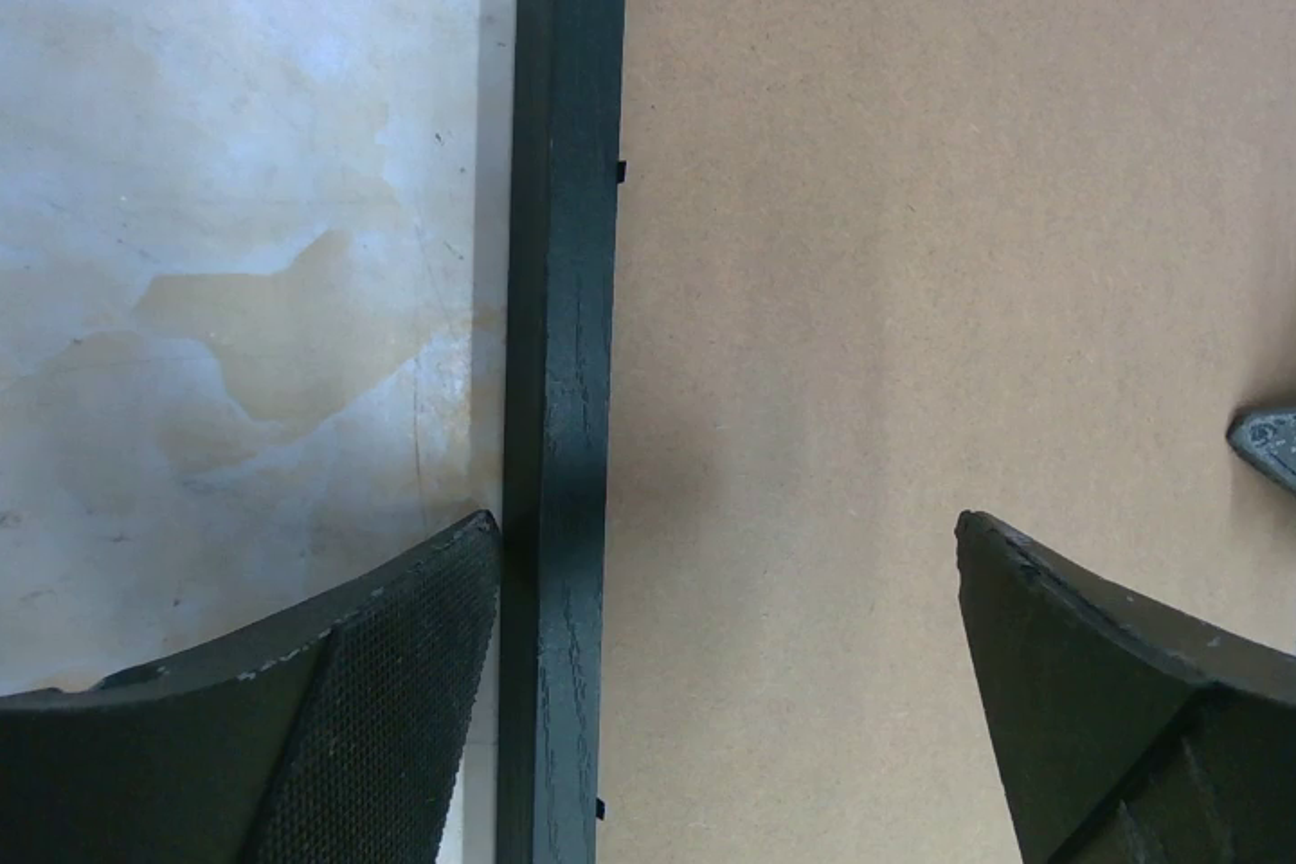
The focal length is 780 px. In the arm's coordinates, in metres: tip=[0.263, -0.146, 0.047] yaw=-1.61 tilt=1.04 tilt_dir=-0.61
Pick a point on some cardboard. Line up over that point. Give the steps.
Cardboard: at (983, 206)
Going straight down, the gripper lands at: (655, 518)
Error right in the picture: about 0.096 m
Error up in the picture: about 0.078 m
Picture right, in the arm's axes = (cos(yaw), sin(yaw)) = (cos(-1.61), sin(-1.61)) = (-0.039, -0.999)
Picture up, in the arm's axes = (-sin(yaw), cos(yaw)) = (0.999, -0.039)
Move = error right * picture right + error up * picture up = 0.096 * (-0.039, -0.999) + 0.078 * (0.999, -0.039) = (0.074, -0.099) m
Goal = tip + move = (0.263, -0.146) + (0.074, -0.099) = (0.337, -0.245) m
Length of the move = sqrt(0.074^2 + (-0.099)^2) = 0.124 m
Lined up already (within 0.02 m)? 0.124 >= 0.02, so no
